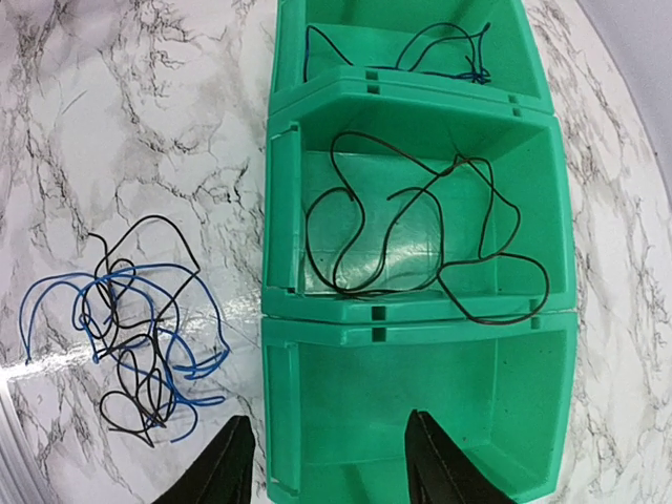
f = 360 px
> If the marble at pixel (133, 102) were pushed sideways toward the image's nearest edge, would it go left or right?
left
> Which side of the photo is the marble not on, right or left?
right
